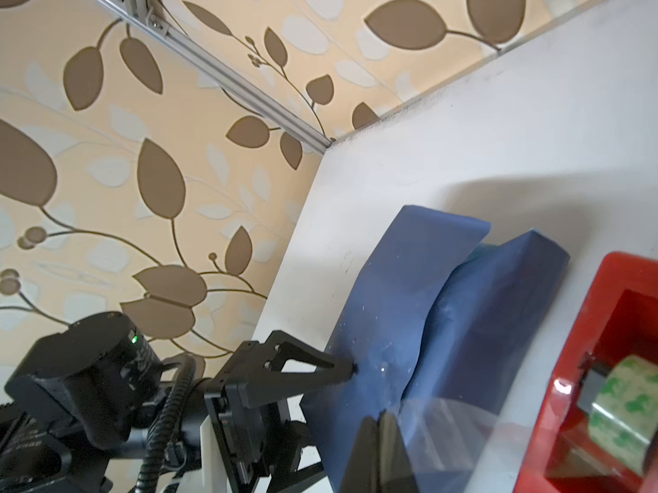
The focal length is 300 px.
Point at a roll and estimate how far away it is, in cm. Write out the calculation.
Pixel: (631, 408)
Opposite edges: (609, 454), (656, 365)
Size in pixels = √((656 − 609)² + (454 − 365)²) = 101 px
Physical size ≈ 3.8 cm
Distance = focal length × physical size ÷ size in pixels = 300 × 3.8 ÷ 101 = 11.3 cm
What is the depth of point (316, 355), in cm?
25.0
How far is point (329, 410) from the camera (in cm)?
24.6
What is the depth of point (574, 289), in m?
0.201
